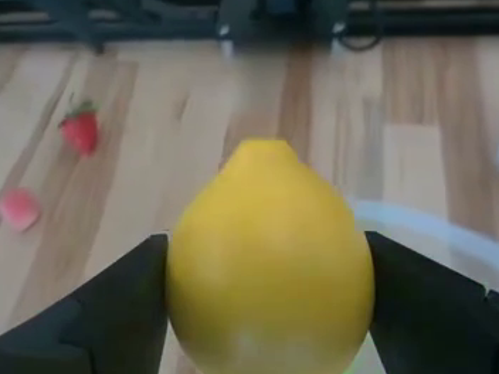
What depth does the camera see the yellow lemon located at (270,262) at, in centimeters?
8.1 cm from the camera.

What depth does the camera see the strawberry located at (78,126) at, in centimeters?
40.2 cm from the camera.

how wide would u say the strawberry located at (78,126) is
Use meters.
0.032 m, roughly.

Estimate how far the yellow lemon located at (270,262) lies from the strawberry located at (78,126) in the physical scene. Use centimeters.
Close to 35.1 cm.

